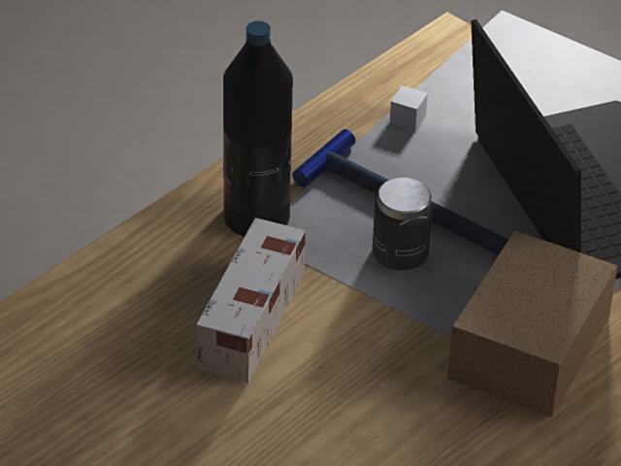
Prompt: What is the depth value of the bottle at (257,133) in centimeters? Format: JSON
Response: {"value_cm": 275}

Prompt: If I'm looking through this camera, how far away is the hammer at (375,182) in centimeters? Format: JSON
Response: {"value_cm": 292}

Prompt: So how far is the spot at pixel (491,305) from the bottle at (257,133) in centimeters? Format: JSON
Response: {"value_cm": 37}

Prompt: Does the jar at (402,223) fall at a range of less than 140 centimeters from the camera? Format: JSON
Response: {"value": false}

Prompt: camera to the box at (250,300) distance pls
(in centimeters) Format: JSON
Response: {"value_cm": 267}

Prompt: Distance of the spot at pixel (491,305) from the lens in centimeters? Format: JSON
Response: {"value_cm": 265}

